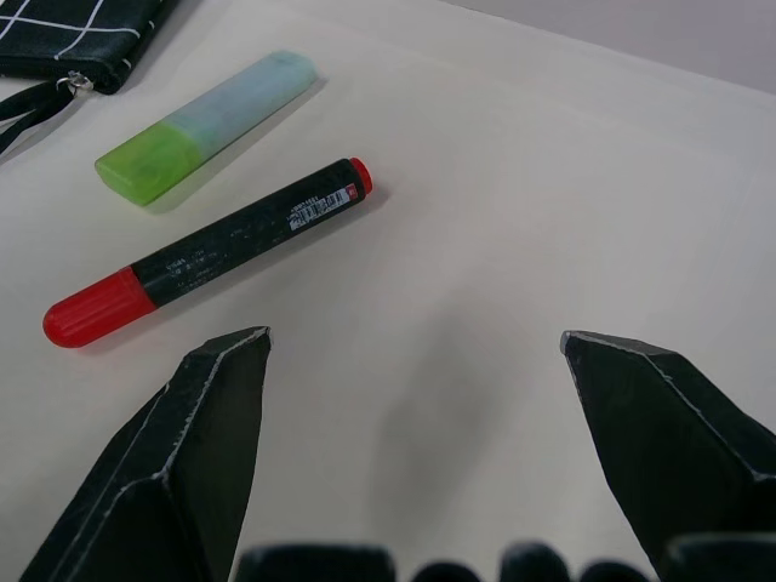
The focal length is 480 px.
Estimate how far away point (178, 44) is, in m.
0.274
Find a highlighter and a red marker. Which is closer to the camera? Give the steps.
Highlighter: at (205, 126), depth: about 22.3 cm
Red marker: at (205, 254), depth: about 18.0 cm
Comparison: 18.0 < 22.3
Answer: red marker
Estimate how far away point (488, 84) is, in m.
0.251
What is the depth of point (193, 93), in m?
0.249
